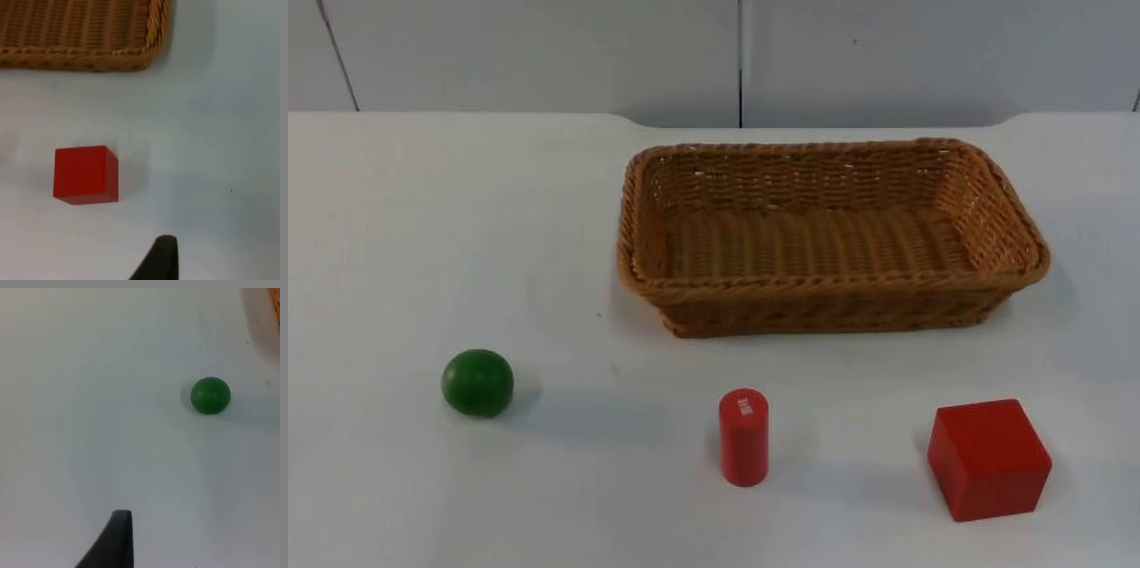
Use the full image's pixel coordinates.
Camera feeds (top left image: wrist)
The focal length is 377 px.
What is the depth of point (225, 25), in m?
0.465
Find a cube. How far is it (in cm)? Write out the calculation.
Pixel: (86, 174)
Edges: (54, 175), (118, 175)
Size in pixels = 118 − 54 = 64 px
Physical size ≈ 6.4 cm
Distance from the camera = focal length × physical size ÷ size in pixels = 377 × 6.4 ÷ 64 = 37.7 cm
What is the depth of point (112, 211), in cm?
39.8
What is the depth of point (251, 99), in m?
0.431
